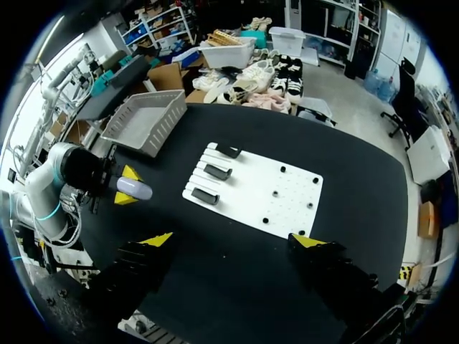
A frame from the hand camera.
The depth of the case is 17.0 centimeters.
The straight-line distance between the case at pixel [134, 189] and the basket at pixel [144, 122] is 47.7 centimeters.
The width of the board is 15.8 centimeters.
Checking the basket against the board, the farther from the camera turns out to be the basket.
